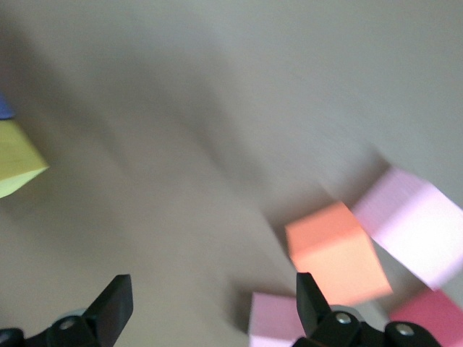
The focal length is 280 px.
Suppose a coordinate system puts the orange block at (336, 252) at a lower x than the pink block at (412, 223). Toward which image side, left or right, does x increase?

right

From the camera's view, is the claim 'the orange block at (336, 252) is not left of the pink block at (412, 223)' mistaken?

yes

